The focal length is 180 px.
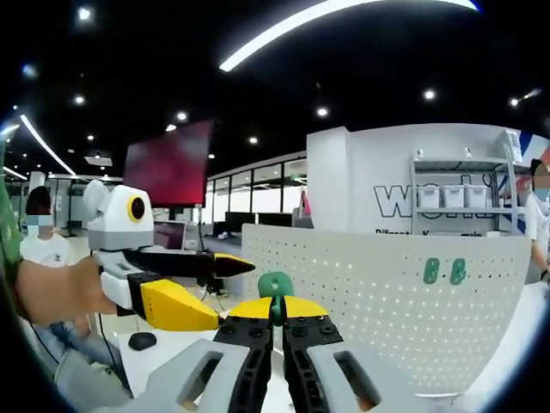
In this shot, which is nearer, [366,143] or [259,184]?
[366,143]

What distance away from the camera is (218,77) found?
203.9cm

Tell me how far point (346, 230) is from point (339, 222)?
15.1cm

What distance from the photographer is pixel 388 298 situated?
25.0 cm

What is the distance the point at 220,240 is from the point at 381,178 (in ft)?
8.481

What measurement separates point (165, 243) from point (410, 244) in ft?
2.992

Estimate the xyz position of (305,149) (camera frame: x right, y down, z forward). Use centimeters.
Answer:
(59.7, -137.9, 374.5)

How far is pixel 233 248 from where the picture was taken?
2.316m

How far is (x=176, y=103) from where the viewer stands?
8.142 feet

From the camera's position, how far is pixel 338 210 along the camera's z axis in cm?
253.8

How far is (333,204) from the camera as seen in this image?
2594 millimetres

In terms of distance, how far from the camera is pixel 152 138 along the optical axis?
68.3 centimetres

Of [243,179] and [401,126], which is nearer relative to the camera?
[401,126]

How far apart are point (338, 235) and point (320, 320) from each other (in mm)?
267

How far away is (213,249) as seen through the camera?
2637 mm

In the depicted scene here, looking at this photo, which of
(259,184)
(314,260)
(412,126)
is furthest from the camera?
(259,184)

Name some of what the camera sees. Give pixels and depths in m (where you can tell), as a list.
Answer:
- green hook assembly (275, 286)
- plate (387, 301): 0.250 m

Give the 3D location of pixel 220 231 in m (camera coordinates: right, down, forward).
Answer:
(-0.936, 0.294, 2.853)
